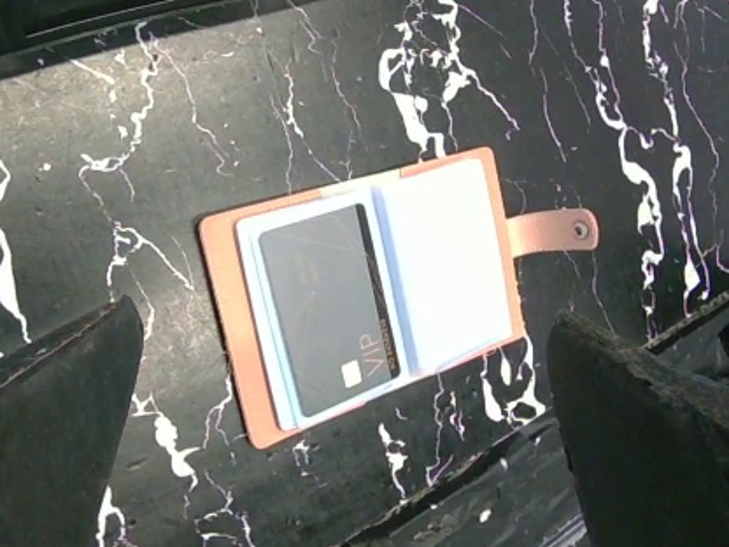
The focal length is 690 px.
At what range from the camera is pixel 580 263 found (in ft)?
1.315

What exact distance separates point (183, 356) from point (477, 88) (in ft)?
0.651

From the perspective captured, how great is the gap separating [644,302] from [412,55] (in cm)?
21.8

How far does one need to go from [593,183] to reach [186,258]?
0.242m

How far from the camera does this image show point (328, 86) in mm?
310

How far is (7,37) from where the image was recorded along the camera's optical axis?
220 millimetres

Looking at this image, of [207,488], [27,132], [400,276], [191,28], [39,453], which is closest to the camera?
[39,453]

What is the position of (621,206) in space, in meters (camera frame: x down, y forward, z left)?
(-0.041, 0.413, -0.154)

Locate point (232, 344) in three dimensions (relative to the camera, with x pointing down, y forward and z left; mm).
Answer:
(30, 292, 56)

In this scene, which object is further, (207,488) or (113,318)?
(207,488)

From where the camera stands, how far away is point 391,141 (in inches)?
12.97

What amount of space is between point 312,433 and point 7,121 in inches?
7.27

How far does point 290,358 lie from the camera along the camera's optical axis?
0.989 ft

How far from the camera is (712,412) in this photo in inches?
3.50

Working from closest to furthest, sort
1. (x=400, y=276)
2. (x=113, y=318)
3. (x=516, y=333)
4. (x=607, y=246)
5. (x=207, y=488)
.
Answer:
(x=113, y=318) < (x=207, y=488) < (x=400, y=276) < (x=516, y=333) < (x=607, y=246)

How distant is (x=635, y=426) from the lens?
104mm

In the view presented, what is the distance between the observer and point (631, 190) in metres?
0.417

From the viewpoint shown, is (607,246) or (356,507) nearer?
(356,507)

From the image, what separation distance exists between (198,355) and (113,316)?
0.160 meters

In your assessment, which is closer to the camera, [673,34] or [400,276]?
[400,276]

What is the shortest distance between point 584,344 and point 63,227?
0.207 meters

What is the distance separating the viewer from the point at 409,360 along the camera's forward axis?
33.3 centimetres

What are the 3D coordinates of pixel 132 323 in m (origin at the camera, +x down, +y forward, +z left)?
(0.011, 0.146, 0.050)
